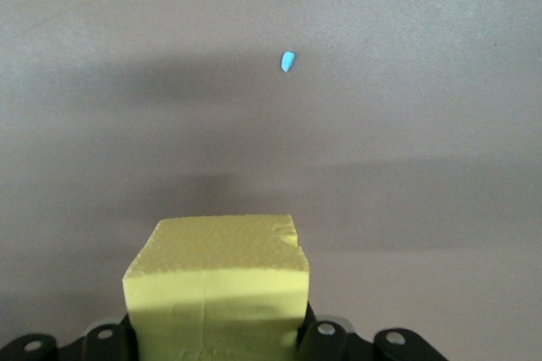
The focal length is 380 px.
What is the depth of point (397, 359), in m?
0.098
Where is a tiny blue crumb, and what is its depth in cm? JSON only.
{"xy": [287, 57], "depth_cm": 23.7}
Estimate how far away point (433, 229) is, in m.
0.259
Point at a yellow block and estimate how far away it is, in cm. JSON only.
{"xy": [216, 285], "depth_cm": 11.4}
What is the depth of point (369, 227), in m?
0.264
